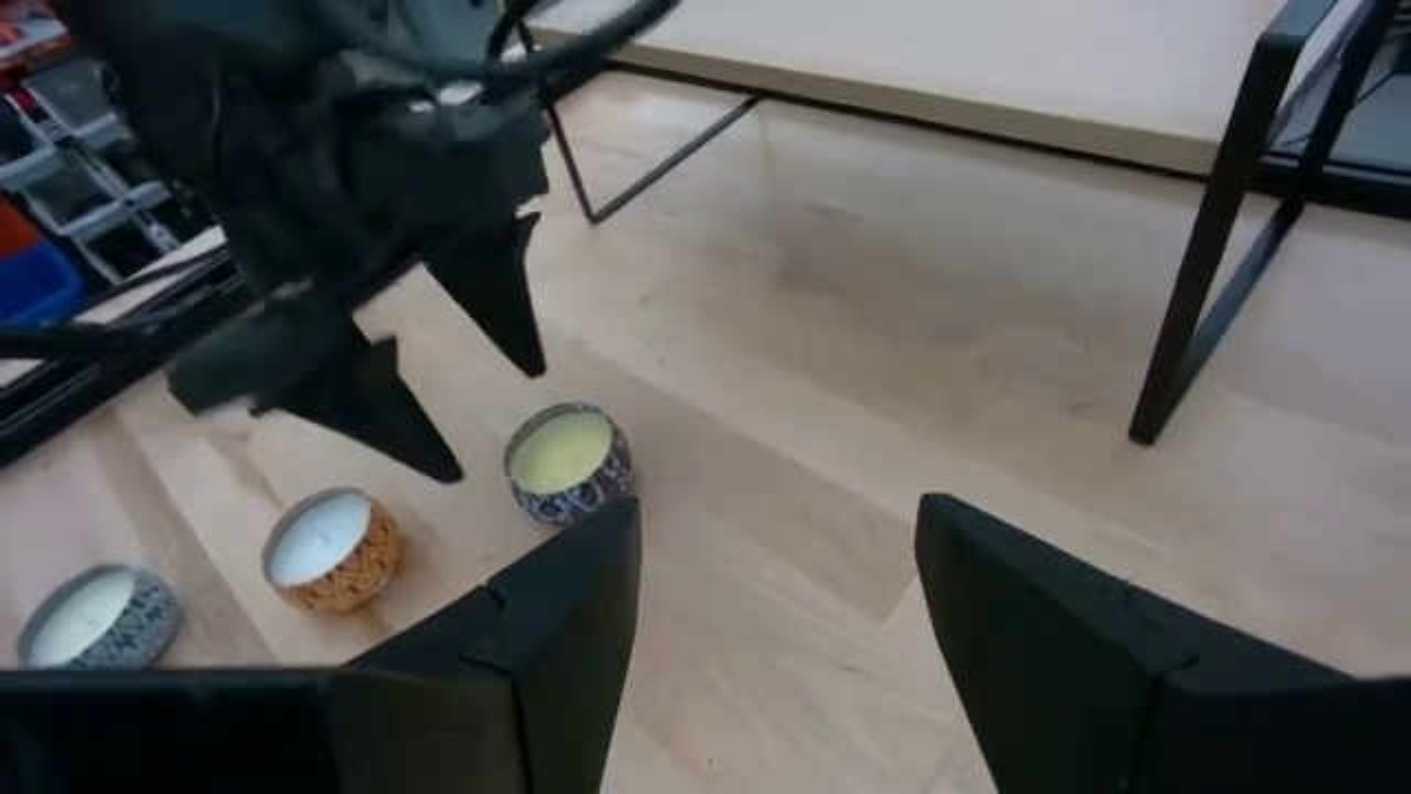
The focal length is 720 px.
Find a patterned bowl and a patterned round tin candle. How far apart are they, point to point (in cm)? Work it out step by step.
Patterned bowl: pixel (565, 453), depth ≈ 35.9 cm
Patterned round tin candle: pixel (104, 625), depth ≈ 34.2 cm
Gap in the image plane ≈ 23.5 cm
Depth gap = 35.9 - 34.2 = 1.7 cm
Straight-line distance = sqrt(gap in the image plane^2 + depth gap^2) = sqrt(23.5^2 + 1.7^2) = 23.6 cm
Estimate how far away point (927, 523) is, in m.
0.101
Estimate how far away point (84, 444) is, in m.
0.506
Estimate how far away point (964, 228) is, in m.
0.452
